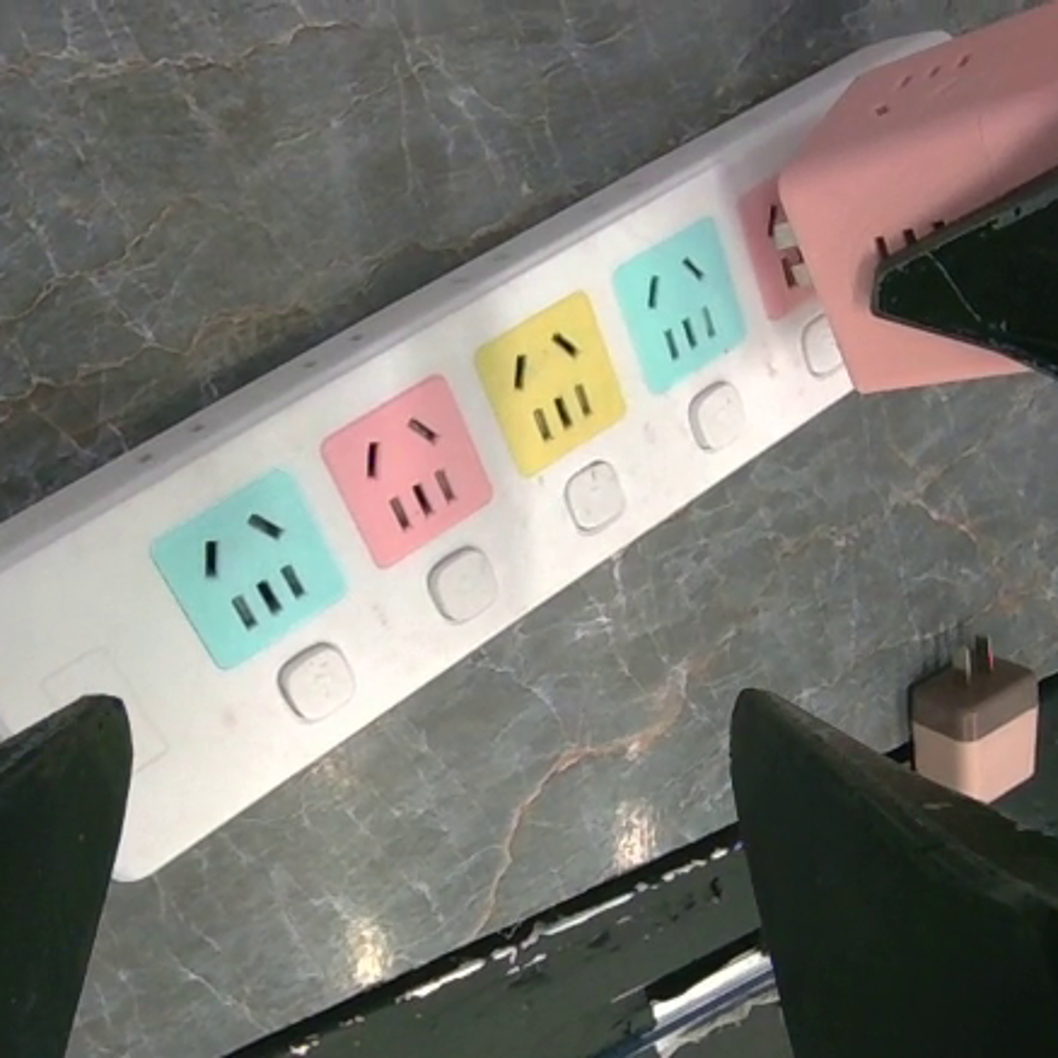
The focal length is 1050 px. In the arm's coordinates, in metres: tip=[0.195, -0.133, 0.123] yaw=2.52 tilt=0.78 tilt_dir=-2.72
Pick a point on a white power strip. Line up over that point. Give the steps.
White power strip: at (312, 544)
Where the gripper would land: (248, 589)
Error right in the image ≈ 0.015 m
Error up in the image ≈ 0.008 m
Image right, in the arm's axes = (cos(yaw), sin(yaw)) = (cos(2.52), sin(2.52)) = (-0.813, 0.582)
Image up, in the arm's axes = (-sin(yaw), cos(yaw)) = (-0.582, -0.813)
Move = error right × image right + error up × image up = 0.015 × (-0.813, 0.582) + 0.008 × (-0.582, -0.813) = (-0.017, 0.002) m
New position = tip + move = (0.195, -0.133) + (-0.017, 0.002) = (0.178, -0.131) m
Length of the move = √((-0.017)² + 0.002²) = 0.017 m
Lined up already (within 0.02 m)? 0.017 < 0.02, so yes
